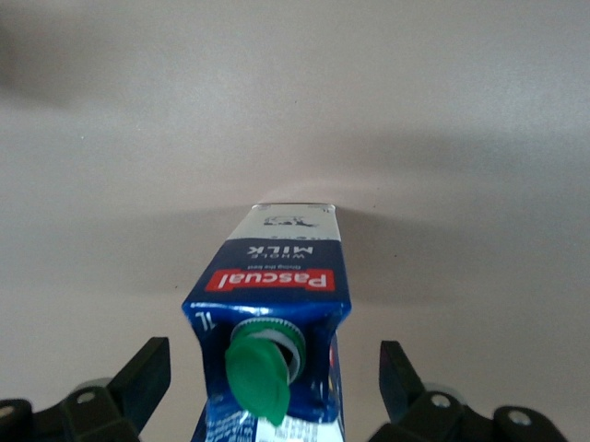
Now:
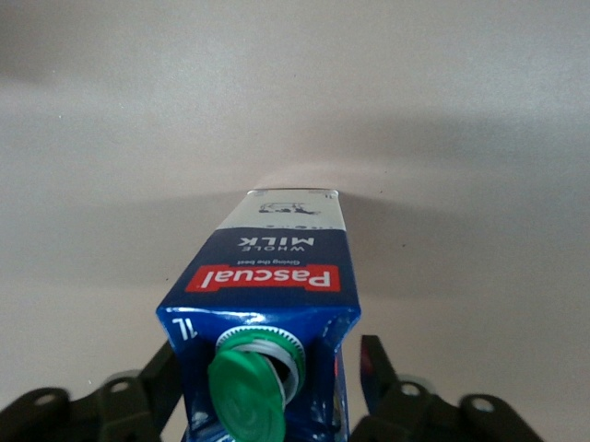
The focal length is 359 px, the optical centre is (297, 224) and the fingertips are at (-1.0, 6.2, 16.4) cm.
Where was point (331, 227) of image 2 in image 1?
[328, 238]
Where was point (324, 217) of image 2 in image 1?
[322, 229]
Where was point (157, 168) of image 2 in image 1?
[169, 185]
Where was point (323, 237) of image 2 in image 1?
[320, 246]
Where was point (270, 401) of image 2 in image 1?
[277, 380]
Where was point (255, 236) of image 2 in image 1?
[262, 245]
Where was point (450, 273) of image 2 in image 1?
[441, 280]
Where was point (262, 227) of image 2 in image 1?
[267, 238]
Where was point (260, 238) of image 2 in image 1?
[266, 247]
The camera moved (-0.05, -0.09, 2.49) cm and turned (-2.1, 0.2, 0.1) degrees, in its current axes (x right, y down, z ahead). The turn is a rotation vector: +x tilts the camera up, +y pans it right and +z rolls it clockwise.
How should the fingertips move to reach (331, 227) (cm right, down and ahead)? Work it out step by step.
Same point in image 1: (328, 238)
Lens distortion: small
With the camera's turn undone = (328, 238) rotated by (2.1, -0.2, -0.1) degrees = (327, 225)
Shift in x = 327 - 331 = -4 px, too small to triangulate
Estimated depth ≈ 19.4 cm
Right of the camera = (x - centre x) × depth / focal length = (331 - 297) × 19.4 / 359 = 1.8 cm
Down from the camera = (y - centre y) × depth / focal length = (227 - 224) × 19.4 / 359 = 0.2 cm
Offset = (right, down, depth) - fingertips = (1.8, 0.2, 19.4) - (-1.0, 6.2, 16.4) = (2.8, -6.0, 3.0) cm
Between the fingers? no
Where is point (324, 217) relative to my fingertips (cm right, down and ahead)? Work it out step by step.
Same point in image 1: (322, 229)
Lens distortion: small
With the camera's turn undone = (322, 229) rotated by (2.1, -0.2, -0.1) degrees = (321, 216)
Shift in x = 321 - 324 = -3 px, too small to triangulate
Estimated depth ≈ 21.2 cm
Right of the camera = (x - centre x) × depth / focal length = (324 - 297) × 21.2 / 359 = 1.6 cm
Down from the camera = (y - centre y) × depth / focal length = (217 - 224) × 21.2 / 359 = -0.4 cm
Offset = (right, down, depth) - fingertips = (1.6, -0.4, 21.2) - (-1.0, 6.2, 16.4) = (2.6, -6.6, 4.8) cm
Between the fingers? no
